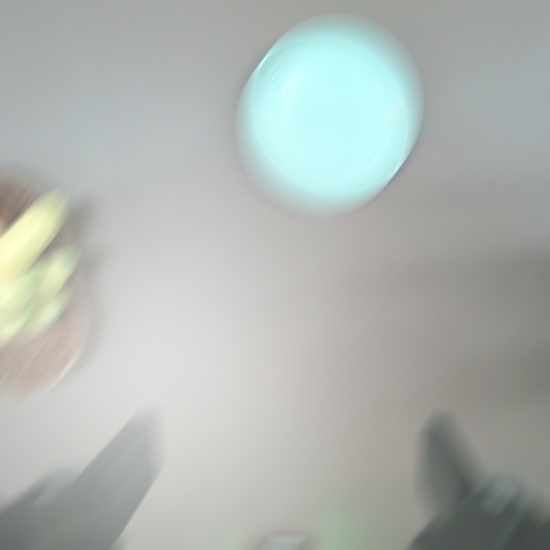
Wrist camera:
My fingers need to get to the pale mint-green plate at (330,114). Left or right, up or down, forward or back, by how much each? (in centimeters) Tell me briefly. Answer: Travel 2.4 cm right, 21.9 cm up and 39.2 cm forward.
